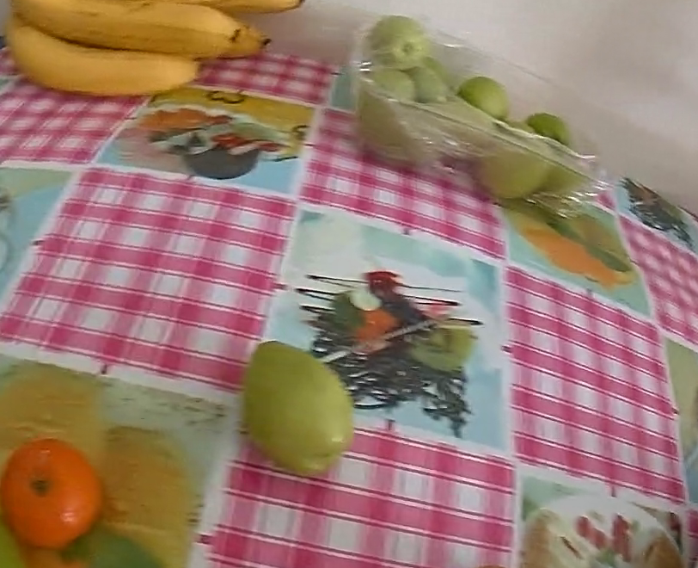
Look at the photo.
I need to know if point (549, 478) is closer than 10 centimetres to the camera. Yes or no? no
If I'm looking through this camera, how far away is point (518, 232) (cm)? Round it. 33
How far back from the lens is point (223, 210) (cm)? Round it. 28
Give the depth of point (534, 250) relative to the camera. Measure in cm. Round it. 32
